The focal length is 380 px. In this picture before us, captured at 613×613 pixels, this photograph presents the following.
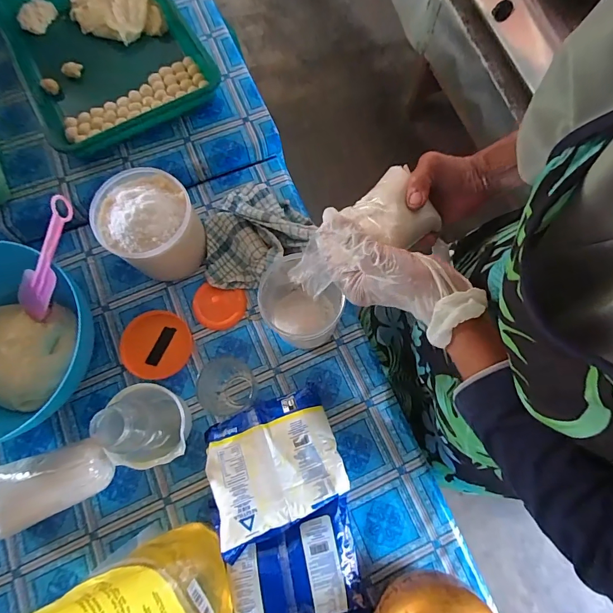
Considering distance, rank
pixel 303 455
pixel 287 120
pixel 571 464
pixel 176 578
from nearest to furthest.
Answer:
pixel 571 464, pixel 176 578, pixel 303 455, pixel 287 120

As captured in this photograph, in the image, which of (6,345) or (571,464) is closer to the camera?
(571,464)

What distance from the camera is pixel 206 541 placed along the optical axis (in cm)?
45.6

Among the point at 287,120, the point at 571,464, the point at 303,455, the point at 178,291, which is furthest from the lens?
the point at 287,120

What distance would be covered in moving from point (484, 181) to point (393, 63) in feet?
4.291

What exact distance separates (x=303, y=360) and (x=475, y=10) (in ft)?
3.659

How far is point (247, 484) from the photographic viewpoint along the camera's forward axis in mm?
447

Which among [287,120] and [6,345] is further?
[287,120]

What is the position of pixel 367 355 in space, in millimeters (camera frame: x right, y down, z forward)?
(89, 72, 548)

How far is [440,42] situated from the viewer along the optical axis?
3.620 ft

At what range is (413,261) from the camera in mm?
334

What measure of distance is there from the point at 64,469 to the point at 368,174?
145.2 cm

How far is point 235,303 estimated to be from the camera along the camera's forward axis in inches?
22.03

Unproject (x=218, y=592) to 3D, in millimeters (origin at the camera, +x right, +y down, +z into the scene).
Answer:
(-96, 311, 413)

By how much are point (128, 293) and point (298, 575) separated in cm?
44.2

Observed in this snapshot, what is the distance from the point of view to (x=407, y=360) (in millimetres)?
604

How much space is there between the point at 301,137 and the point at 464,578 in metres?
1.447

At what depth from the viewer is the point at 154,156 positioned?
60.4cm

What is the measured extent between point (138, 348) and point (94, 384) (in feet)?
0.253

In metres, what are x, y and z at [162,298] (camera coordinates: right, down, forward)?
(-0.218, -0.012, 0.573)

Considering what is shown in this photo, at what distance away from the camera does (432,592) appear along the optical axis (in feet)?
1.310

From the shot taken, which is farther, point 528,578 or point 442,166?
point 528,578

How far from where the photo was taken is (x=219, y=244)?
1.902ft
